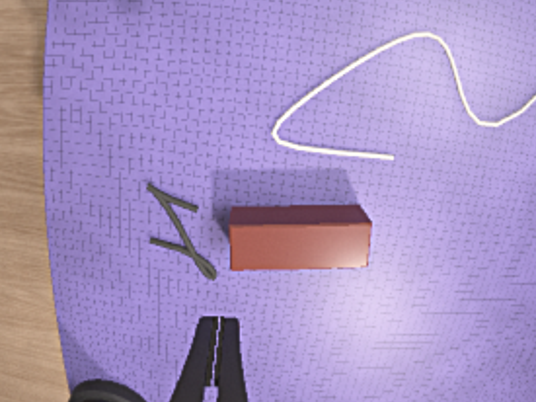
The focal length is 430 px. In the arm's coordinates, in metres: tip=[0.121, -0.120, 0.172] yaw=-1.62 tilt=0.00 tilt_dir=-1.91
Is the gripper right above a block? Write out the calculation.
Block: pixel (299, 237)
Where the gripper would land: (234, 188)
Error right in the picture ≈ 0.045 m
Error up in the picture ≈ -0.020 m
Picture right, in the arm's axes = (cos(yaw), sin(yaw)) = (cos(-1.62), sin(-1.62)) = (-0.049, -0.999)
Picture up, in the arm's axes = (-sin(yaw), cos(yaw)) = (0.999, -0.049)
Move = error right × picture right + error up × picture up = 0.045 × (-0.049, -0.999) + (-0.020) × (0.999, -0.049) = (-0.022, -0.044) m
Target = tip + move = (0.121, -0.120) + (-0.022, -0.044) = (0.099, -0.164) m
Distance to move = √((-0.022)² + (-0.044)²) = 0.049 m
Lined up (within 0.02 m)? 0.049 ≥ 0.02, so no
